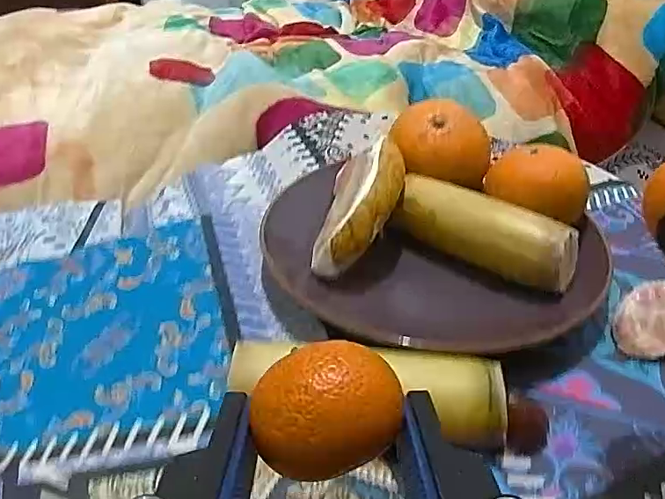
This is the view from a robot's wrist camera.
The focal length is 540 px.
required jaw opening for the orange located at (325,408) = 3.2 cm.
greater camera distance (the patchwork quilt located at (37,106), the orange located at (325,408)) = The patchwork quilt.
